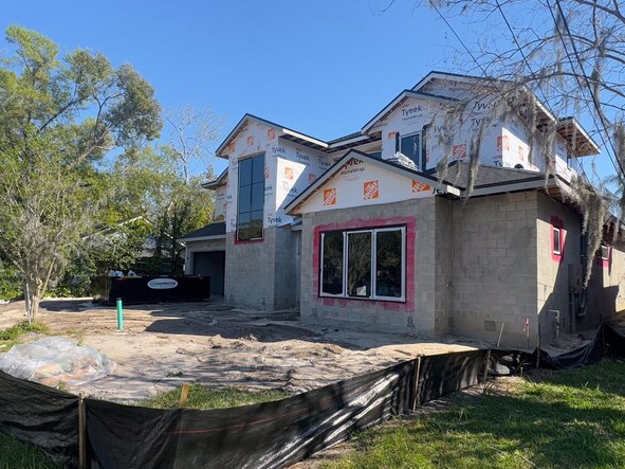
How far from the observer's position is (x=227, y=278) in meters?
19.3

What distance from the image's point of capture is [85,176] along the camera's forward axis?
25.8 m

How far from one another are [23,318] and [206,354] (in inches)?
355

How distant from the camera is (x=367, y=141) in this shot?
17229mm

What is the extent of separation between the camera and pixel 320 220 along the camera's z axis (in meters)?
12.8

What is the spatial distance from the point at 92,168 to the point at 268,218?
1713 cm

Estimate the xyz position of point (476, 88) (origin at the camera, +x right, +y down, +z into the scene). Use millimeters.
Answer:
(2837, -2524, 7357)

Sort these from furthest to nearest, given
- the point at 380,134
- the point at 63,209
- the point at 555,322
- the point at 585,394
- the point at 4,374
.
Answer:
the point at 380,134 → the point at 63,209 → the point at 555,322 → the point at 585,394 → the point at 4,374

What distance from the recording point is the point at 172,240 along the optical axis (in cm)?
2731

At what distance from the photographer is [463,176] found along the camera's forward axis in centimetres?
1109

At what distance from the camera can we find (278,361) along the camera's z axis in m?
7.77

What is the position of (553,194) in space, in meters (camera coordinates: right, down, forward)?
(5.64, -0.94, 9.92)

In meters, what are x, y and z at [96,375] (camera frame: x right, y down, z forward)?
(-3.24, 2.11, 6.39)

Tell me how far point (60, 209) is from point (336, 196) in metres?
7.93

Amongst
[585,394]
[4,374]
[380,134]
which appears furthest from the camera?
[380,134]

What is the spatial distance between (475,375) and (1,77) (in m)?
30.7

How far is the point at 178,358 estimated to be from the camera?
26.6 feet

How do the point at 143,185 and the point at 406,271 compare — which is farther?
the point at 143,185

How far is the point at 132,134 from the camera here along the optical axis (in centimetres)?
3074

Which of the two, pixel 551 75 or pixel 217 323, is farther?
pixel 217 323

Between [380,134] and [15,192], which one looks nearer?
[15,192]

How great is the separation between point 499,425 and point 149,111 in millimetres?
31050

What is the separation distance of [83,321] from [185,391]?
12024 millimetres
